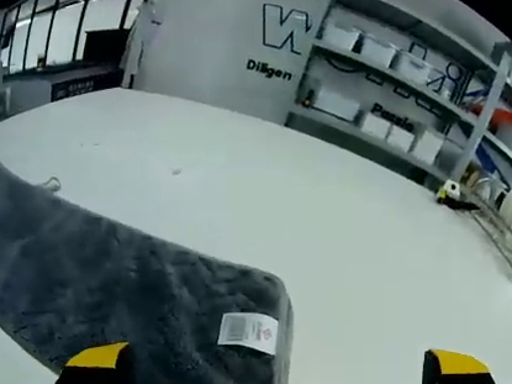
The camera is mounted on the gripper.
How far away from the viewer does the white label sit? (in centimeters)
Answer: 19.3cm
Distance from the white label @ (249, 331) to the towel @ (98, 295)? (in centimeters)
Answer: 13.3cm
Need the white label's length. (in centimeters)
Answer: 4.6cm
